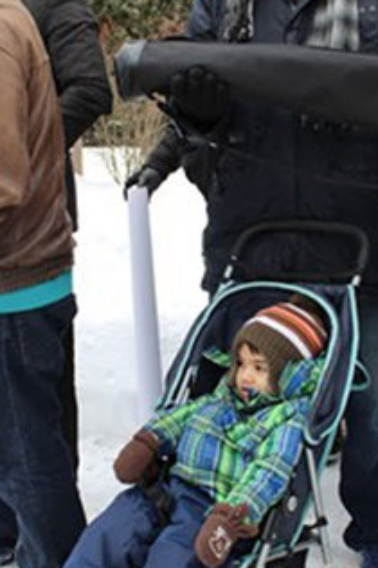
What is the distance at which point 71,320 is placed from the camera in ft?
10.1

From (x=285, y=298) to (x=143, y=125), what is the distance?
7.11m

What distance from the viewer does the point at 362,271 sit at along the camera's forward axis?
113 inches

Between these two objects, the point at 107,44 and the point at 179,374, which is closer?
the point at 179,374

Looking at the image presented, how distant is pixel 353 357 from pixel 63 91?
4.67 ft

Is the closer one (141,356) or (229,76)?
(229,76)

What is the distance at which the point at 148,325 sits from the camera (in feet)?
11.3

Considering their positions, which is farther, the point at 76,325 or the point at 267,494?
the point at 76,325

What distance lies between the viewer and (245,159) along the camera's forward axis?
9.76 ft

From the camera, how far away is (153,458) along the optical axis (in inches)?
104

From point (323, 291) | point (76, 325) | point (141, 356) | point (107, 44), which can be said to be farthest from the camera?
point (107, 44)

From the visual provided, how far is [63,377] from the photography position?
349 cm

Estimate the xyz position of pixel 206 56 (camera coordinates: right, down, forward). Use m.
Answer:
(0.05, -0.65, 2.72)

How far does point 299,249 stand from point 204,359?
17.6 inches

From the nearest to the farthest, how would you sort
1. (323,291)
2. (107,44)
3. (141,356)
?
(323,291) < (141,356) < (107,44)

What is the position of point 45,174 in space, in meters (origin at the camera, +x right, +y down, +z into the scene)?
(-0.42, -0.32, 2.77)

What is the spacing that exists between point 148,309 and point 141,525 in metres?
1.06

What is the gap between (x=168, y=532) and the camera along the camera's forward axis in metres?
2.44

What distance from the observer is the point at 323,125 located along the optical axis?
2865 mm

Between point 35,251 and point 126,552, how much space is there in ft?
2.95

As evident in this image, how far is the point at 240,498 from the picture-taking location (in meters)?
2.36

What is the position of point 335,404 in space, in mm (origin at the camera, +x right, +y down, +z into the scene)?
(408, 336, 2646)

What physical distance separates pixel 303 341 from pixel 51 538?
1.01m
